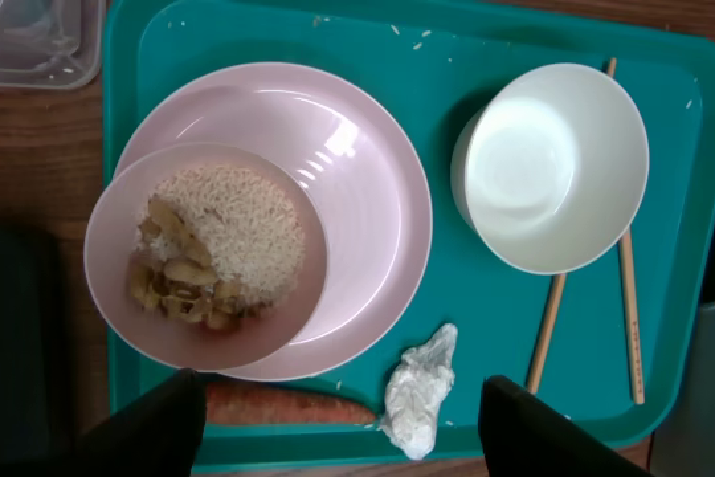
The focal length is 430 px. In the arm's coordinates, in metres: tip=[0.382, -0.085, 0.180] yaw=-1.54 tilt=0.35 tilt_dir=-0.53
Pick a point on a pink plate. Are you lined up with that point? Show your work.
Pink plate: pixel (280, 110)
Where the gripper would land: (290, 253)
Error right in the image ≈ -0.003 m
Error up in the image ≈ 0.082 m
Image right, in the arm's axes = (cos(yaw), sin(yaw)) = (cos(-1.54), sin(-1.54)) = (0.031, -1.000)
Image up, in the arm's axes = (-sin(yaw), cos(yaw)) = (1.000, 0.031)
Move = error right × image right + error up × image up = -0.003 × (0.031, -1.000) + 0.082 × (1.000, 0.031) = (0.082, 0.006) m
Goal = tip + move = (0.382, -0.085) + (0.082, 0.006) = (0.464, -0.079) m
Length of the move = √(0.082² + 0.006²) = 0.082 m
Lined up (within 0.02 m)? 0.082 ≥ 0.02, so no
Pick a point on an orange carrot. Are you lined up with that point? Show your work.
Orange carrot: pixel (244, 403)
Where the gripper would land: (290, 253)
Error right in the image ≈ -0.029 m
Error up in the image ≈ -0.092 m
Image right, in the arm's axes = (cos(yaw), sin(yaw)) = (cos(-1.54), sin(-1.54)) = (0.031, -1.000)
Image up, in the arm's axes = (-sin(yaw), cos(yaw)) = (1.000, 0.031)
Move = error right × image right + error up × image up = -0.029 × (0.031, -1.000) + (-0.092) × (1.000, 0.031) = (-0.093, 0.026) m
Goal = tip + move = (0.382, -0.085) + (-0.093, 0.026) = (0.289, -0.059) m
Length of the move = √((-0.093)² + 0.026²) = 0.097 m
Lined up (within 0.02 m)? 0.097 ≥ 0.02, so no
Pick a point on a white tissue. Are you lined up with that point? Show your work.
White tissue: pixel (424, 375)
Where the gripper would land: (290, 253)
Error right in the image ≈ 0.088 m
Error up in the image ≈ -0.087 m
Image right, in the arm's axes = (cos(yaw), sin(yaw)) = (cos(-1.54), sin(-1.54)) = (0.031, -1.000)
Image up, in the arm's axes = (-sin(yaw), cos(yaw)) = (1.000, 0.031)
Move = error right × image right + error up × image up = 0.088 × (0.031, -1.000) + (-0.087) × (1.000, 0.031) = (-0.084, -0.091) m
Goal = tip + move = (0.382, -0.085) + (-0.084, -0.091) = (0.298, -0.176) m
Length of the move = √((-0.084)² + (-0.091)²) = 0.124 m
Lined up (within 0.02 m)? 0.124 ≥ 0.02, so no
